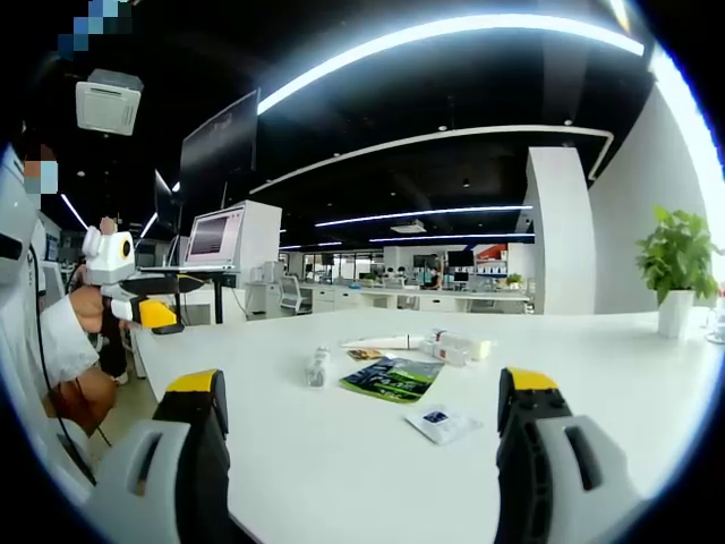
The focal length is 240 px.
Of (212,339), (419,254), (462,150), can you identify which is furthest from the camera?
(419,254)

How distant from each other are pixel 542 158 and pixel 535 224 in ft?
2.822

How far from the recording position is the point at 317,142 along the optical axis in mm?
2970

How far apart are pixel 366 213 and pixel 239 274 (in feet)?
9.880

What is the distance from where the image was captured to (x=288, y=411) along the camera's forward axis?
24.5cm

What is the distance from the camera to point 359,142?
2.930 m

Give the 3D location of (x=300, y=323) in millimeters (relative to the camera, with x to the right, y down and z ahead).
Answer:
(-208, 183, 793)

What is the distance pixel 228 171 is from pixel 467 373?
0.975 metres

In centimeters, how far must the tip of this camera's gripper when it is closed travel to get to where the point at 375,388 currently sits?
21.7

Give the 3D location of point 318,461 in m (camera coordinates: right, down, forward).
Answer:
(-0.038, 0.171, 0.160)

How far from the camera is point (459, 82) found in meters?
1.664

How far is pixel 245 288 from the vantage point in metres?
4.450

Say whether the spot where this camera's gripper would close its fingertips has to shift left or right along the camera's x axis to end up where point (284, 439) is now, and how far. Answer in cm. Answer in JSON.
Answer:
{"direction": "left", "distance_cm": 8.8}

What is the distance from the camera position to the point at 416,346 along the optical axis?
507mm

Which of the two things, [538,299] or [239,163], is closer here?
[239,163]

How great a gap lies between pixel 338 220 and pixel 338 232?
27.6cm

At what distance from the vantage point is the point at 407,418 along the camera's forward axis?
24.0 centimetres

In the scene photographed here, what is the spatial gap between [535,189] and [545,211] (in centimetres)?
38.2

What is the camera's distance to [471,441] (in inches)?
7.09

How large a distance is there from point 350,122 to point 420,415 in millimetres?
3053

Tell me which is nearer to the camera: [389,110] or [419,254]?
[389,110]

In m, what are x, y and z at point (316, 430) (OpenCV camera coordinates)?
(-0.048, 0.172, 0.213)

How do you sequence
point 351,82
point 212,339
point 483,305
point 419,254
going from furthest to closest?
point 419,254 → point 483,305 → point 351,82 → point 212,339

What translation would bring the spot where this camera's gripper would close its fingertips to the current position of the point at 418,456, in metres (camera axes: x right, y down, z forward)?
(0.043, 0.119, 0.041)

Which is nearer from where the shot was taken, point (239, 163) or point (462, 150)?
point (239, 163)

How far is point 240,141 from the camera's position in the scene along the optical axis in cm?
70.4

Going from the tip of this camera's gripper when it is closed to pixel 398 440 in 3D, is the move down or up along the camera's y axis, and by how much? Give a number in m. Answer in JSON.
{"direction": "down", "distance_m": 0.119}
